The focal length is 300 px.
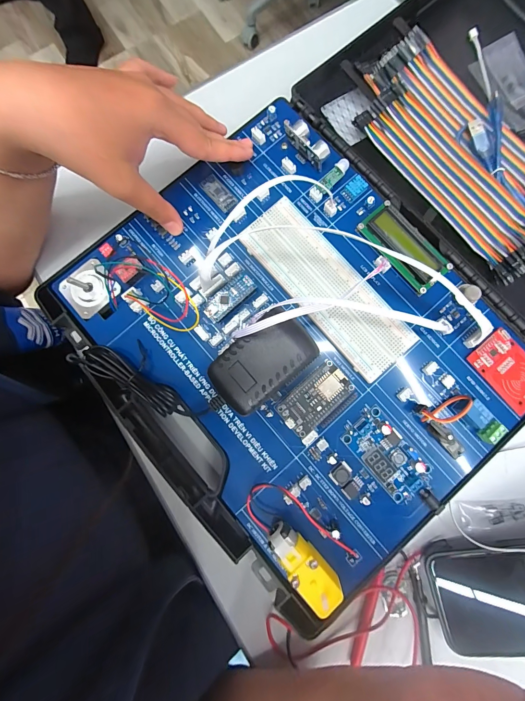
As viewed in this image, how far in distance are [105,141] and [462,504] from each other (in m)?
0.393

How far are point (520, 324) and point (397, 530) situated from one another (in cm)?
19.2

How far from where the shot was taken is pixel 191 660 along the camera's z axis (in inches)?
8.99

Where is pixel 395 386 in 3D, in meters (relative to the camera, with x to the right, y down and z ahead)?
(0.113, 0.028, 0.241)

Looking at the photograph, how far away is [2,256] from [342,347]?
11.74 inches

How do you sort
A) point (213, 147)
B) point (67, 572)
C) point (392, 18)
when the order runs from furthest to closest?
point (392, 18)
point (213, 147)
point (67, 572)

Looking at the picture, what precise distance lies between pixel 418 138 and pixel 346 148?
0.082 metres

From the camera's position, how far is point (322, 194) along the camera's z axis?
24.8cm

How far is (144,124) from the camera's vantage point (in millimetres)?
198

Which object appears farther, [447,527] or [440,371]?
[447,527]

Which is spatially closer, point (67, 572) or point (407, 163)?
point (67, 572)

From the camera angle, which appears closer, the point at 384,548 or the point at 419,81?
the point at 384,548

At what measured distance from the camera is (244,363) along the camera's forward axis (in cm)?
22.2

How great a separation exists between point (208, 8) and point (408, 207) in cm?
130.6

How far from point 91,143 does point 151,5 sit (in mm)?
1338

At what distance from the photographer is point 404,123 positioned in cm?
26.4

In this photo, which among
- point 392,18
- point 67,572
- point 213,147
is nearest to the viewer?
point 67,572

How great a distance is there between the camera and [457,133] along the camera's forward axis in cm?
25.6

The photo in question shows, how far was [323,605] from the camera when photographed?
0.698 feet

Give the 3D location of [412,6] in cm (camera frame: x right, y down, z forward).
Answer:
(15.1, -34.4, 26.0)

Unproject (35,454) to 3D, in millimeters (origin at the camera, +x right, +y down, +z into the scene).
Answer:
(-160, 73, 243)

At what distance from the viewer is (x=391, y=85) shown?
0.261 meters

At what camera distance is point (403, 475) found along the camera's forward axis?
233 mm
